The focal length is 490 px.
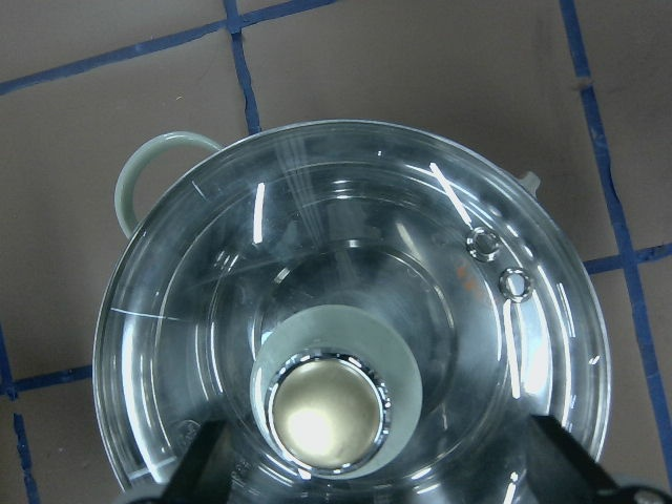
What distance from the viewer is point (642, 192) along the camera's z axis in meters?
0.34

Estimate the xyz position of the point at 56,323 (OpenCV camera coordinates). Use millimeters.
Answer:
(-226, 58, 390)

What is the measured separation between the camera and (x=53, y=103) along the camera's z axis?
39.0 centimetres

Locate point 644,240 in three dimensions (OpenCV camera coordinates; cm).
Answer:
(21.6, -0.8, 34.4)

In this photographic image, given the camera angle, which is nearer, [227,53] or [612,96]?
[612,96]

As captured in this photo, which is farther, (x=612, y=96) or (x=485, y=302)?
(x=612, y=96)

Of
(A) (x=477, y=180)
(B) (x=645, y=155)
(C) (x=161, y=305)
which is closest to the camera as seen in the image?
(A) (x=477, y=180)

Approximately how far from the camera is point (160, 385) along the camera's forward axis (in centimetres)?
25.7

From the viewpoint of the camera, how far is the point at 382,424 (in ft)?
0.55

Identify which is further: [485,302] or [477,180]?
[485,302]

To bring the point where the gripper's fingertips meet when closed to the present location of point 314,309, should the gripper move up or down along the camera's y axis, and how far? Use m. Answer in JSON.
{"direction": "up", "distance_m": 0.034}

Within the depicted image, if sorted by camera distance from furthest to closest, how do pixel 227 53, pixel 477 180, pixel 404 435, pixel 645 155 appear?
pixel 227 53 → pixel 645 155 → pixel 477 180 → pixel 404 435

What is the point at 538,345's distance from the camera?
0.803ft

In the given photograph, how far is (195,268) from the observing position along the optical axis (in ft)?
0.86

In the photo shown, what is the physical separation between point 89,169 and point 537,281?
0.34 metres

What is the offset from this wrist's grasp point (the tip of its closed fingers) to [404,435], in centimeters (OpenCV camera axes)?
(1.4, 1.3, 2.9)

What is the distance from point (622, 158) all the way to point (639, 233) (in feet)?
0.18

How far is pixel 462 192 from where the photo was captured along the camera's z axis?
0.24 m

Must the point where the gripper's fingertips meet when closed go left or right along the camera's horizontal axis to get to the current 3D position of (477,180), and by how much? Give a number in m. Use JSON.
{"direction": "right", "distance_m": 0.054}

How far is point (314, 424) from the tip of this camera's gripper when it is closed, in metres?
0.02

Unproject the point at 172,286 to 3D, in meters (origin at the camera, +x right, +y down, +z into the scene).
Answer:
(-0.087, 0.018, 0.257)

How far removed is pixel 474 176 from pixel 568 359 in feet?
0.32

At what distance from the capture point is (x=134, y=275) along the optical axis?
9.58 inches

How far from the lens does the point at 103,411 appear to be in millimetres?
240

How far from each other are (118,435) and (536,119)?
13.08 inches

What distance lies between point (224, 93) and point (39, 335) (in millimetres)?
243
